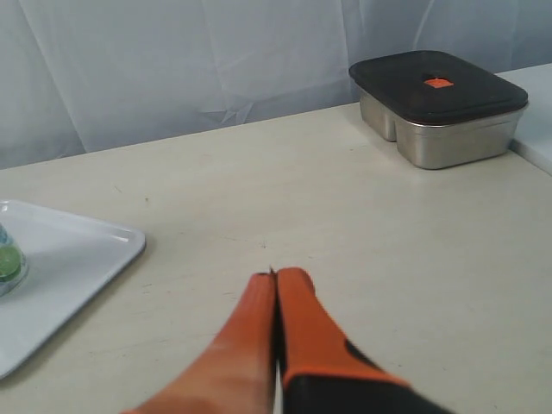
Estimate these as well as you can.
| camera range to the tray near (75, 254) (meters) | 0.446 |
| width (the dark metal-edged container near (449, 112)) (meters) | 0.227 |
| sensor-to-dark lid near (432, 88) distance (meters) | 0.526 |
| the dark metal-edged container near (449, 112) distance from viewpoint (meters) | 0.470 |
| the tray near (75, 254) → the dark metal-edged container near (449, 112) length (meters) | 0.428 |
